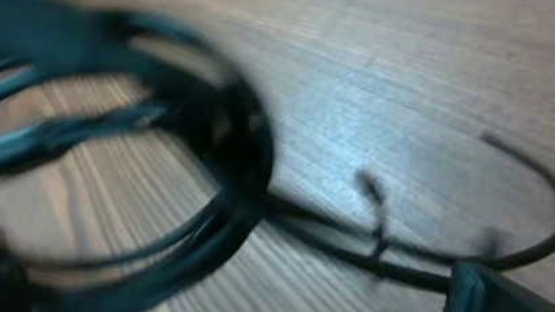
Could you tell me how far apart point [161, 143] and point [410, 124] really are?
8.9 inches

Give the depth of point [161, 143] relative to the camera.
15.9 inches

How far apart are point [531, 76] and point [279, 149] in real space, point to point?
6.5 inches

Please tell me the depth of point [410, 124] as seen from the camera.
11.2 inches

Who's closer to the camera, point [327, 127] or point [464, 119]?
Point [464, 119]

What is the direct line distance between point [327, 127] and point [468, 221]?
4.5 inches

